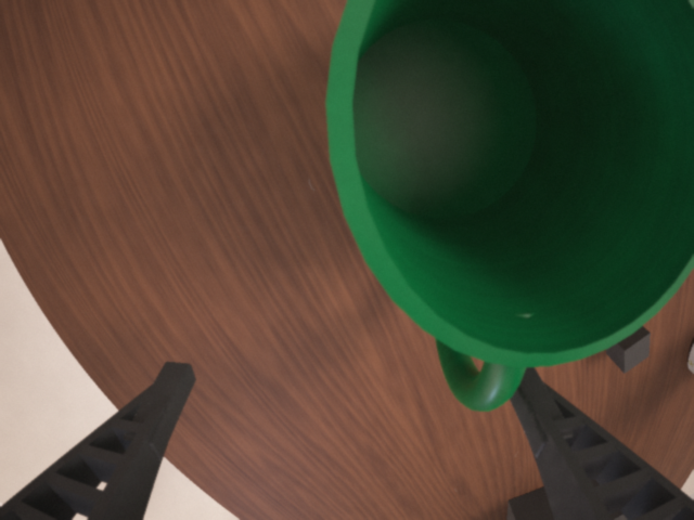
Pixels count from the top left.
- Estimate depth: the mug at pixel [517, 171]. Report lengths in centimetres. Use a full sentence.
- The estimated depth of the mug at pixel [517, 171] from the camera is 12.1 centimetres.
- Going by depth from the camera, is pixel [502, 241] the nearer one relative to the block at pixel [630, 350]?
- yes
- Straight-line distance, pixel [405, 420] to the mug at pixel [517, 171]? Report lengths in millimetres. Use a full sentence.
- The real-world distance between pixel [405, 420] and the mug at pixel [517, 171] is approximately 134 millimetres.
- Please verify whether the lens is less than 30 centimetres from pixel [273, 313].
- yes
